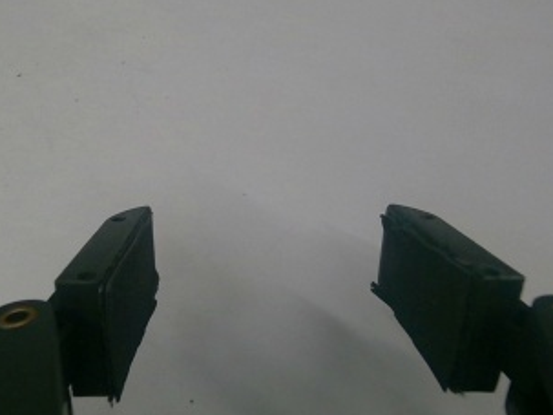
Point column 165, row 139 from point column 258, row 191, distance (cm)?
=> My estimate is 4.5 centimeters.
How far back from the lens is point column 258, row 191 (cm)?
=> Approximately 14.7 centimeters.
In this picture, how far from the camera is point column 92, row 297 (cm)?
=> Looks like 6.2 centimeters.
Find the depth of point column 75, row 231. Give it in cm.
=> Close to 12.8 centimeters.
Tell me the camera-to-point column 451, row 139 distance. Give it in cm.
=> 17.7 centimeters from the camera.
